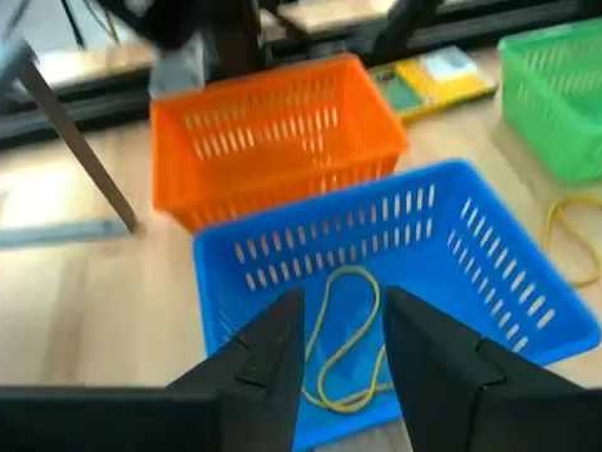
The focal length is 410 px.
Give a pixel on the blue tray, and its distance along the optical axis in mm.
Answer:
[282,251], 229 mm

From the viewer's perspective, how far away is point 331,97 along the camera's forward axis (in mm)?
316

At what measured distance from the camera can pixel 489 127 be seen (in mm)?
319

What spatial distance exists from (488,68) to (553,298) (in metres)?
0.273

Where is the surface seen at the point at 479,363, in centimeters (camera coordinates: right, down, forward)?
(2.9, 2.2, 6.4)

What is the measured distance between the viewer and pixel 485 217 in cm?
20.6

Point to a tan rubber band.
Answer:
[353,339]

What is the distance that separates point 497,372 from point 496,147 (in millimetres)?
282

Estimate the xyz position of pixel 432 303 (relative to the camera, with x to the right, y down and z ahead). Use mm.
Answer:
(74, 43, 227)

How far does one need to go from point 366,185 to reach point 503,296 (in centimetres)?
9.0

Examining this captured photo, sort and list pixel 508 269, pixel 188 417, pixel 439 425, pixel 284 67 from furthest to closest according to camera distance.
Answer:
1. pixel 284 67
2. pixel 508 269
3. pixel 439 425
4. pixel 188 417

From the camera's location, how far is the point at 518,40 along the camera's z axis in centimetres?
29.0

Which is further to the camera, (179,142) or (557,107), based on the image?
(179,142)

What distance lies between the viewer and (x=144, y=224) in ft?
0.975

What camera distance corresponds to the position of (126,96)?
1.266 ft

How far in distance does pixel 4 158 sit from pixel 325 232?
12.71 inches

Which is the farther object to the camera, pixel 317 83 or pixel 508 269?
pixel 317 83

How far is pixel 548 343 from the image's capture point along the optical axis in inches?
6.89

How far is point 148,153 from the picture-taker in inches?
13.77

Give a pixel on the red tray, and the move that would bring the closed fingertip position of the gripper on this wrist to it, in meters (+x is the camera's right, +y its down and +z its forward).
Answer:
(267, 138), offset (-0.039, -0.090, 0.217)
